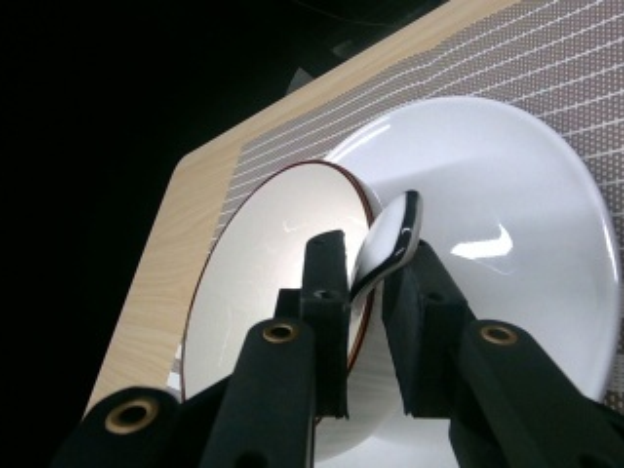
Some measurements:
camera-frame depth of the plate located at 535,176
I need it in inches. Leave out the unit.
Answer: 6.4
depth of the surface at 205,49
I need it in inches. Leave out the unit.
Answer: 48.7
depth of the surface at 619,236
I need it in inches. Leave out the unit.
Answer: 5.5
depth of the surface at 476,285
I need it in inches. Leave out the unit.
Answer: 6.6
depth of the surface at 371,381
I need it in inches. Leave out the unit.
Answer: 4.7
